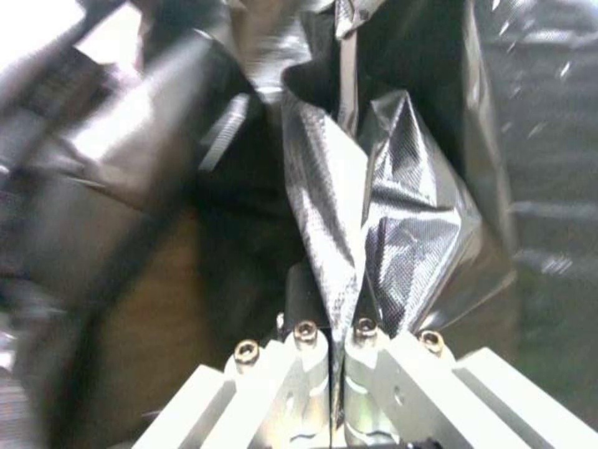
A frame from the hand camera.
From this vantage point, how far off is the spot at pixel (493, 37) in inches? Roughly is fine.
8 in
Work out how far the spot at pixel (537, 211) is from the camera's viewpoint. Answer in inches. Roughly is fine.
9 in
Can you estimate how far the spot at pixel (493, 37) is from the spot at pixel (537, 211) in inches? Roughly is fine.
4 in
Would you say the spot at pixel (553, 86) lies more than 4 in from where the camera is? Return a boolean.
true
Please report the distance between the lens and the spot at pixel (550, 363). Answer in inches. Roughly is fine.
9 in
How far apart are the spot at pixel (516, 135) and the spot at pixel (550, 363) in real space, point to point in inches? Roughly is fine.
5 in
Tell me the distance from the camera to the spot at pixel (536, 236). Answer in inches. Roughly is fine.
9 in
